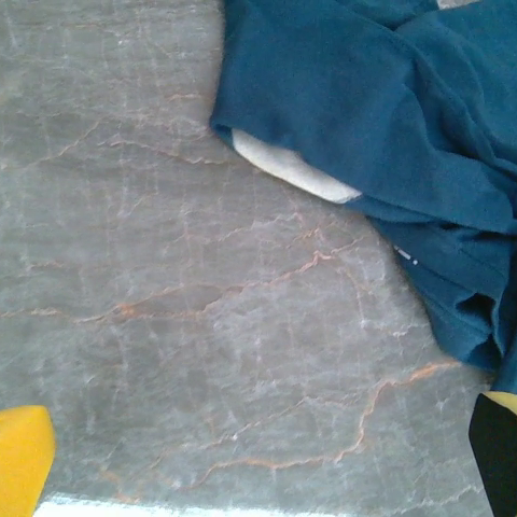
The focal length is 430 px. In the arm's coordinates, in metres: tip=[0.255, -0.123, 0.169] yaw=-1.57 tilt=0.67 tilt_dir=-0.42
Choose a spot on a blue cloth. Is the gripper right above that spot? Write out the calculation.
Blue cloth: at (459, 115)
Going straight down, the gripper lands at: (179, 360)
Gap right in the picture ≈ 0.171 m
Gap up in the picture ≈ 0.150 m
Picture right, in the arm's axes = (cos(yaw), sin(yaw)) = (cos(-1.57), sin(-1.57)) = (0.001, -1.000)
Picture up, in the arm's axes = (-sin(yaw), cos(yaw)) = (1.000, 0.001)
Move = gap right · picture right + gap up · picture up = 0.171 · (0.001, -1.000) + 0.150 · (1.000, 0.001) = (0.150, -0.171) m
Goal = tip + move = (0.255, -0.123) + (0.150, -0.171) = (0.405, -0.294) m
Length of the move = √(0.150² + (-0.171)²) = 0.227 m
Lined up (within 0.02 m)? 0.227 ≥ 0.02, so no
